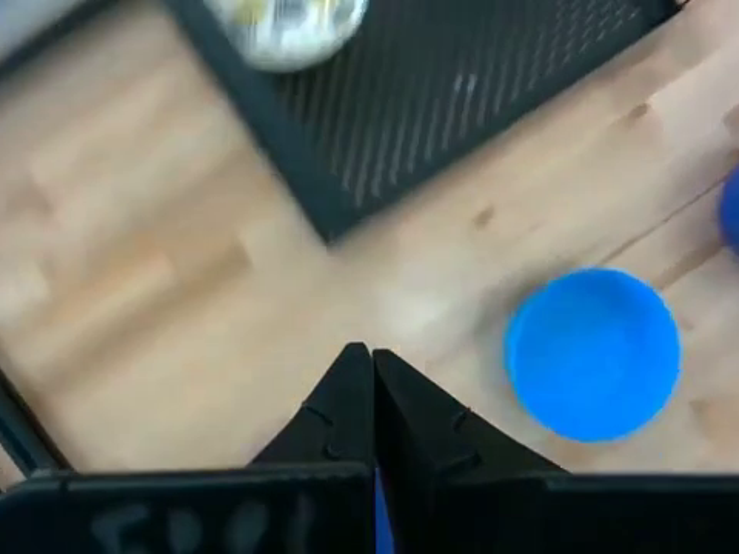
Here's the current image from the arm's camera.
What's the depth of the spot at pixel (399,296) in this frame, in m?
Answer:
0.39 meters
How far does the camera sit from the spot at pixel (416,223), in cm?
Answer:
39 centimeters
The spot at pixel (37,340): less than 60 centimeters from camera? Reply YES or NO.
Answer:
YES
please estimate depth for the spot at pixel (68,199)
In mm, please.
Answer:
361 millimeters
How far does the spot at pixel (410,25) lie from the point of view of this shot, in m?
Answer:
0.38 meters
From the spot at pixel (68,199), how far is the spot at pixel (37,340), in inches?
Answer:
4 inches
